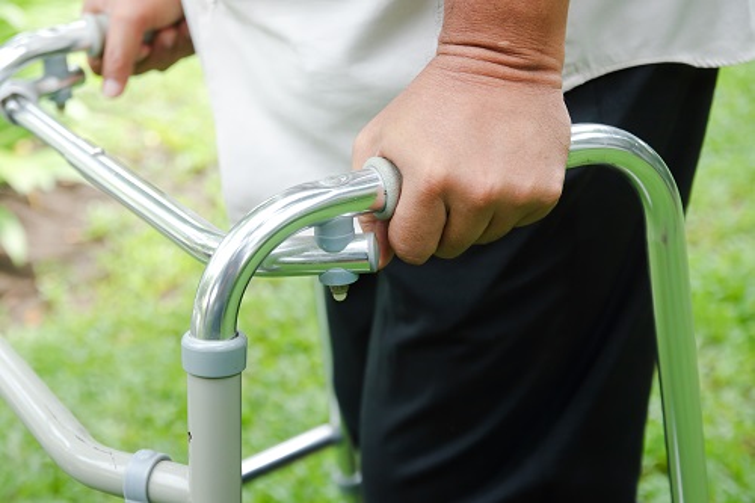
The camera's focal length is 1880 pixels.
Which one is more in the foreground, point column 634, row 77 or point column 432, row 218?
point column 432, row 218
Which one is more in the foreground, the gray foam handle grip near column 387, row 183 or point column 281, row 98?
the gray foam handle grip near column 387, row 183
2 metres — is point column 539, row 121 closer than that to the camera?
yes
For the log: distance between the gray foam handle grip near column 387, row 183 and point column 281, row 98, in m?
around 0.254 metres
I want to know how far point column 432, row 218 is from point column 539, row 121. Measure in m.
around 0.085 metres
